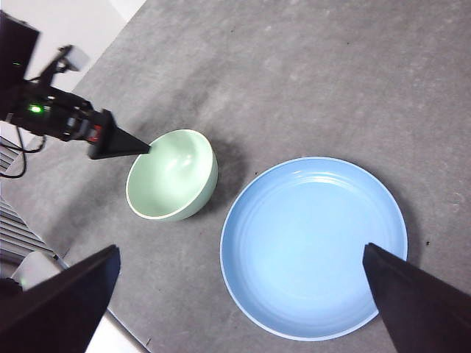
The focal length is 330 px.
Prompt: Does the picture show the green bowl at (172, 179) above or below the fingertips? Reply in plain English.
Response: In the picture, the green bowl at (172, 179) is above the fingertips.

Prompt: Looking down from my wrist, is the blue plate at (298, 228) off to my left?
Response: No

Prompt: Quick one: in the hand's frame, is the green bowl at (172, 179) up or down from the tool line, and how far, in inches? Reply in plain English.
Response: In the gripper's own frame, the vertical correction needed to align with the green bowl at (172, 179) is 4.5 inches down.

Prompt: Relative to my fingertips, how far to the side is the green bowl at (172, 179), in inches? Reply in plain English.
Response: The lateral shift required before the jaws line up with the green bowl is 4.1 inches left.

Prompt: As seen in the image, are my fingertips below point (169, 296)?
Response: No.

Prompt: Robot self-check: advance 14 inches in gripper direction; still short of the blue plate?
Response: No

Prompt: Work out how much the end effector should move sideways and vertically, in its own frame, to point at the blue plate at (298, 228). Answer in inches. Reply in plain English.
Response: In the tool frame, pointing the fingers straight at the blue plate at (298, 228) calls for a shift of 2.6 inches right and 4.9 inches down.

